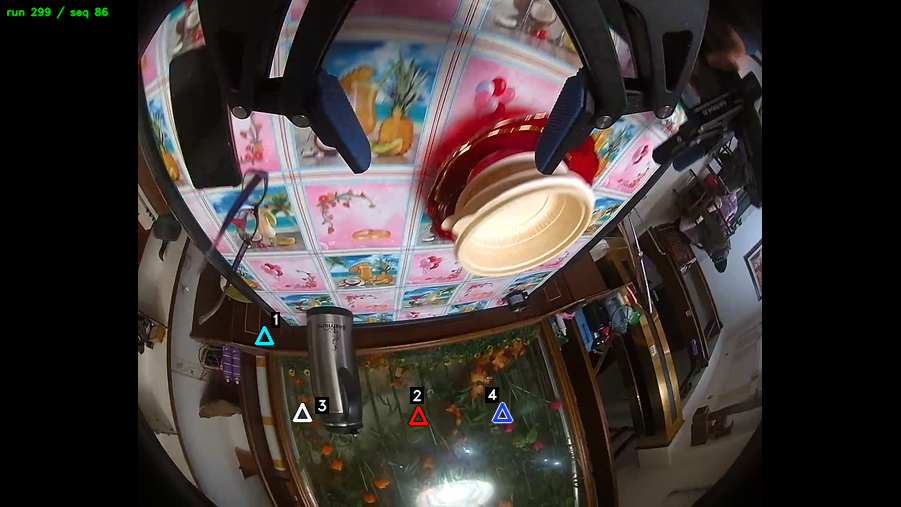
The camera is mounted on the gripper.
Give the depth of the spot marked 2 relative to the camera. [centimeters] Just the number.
108.3
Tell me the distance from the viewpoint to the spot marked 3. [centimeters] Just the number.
90.1
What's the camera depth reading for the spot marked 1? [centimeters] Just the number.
98.8
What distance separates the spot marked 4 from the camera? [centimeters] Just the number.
116.2
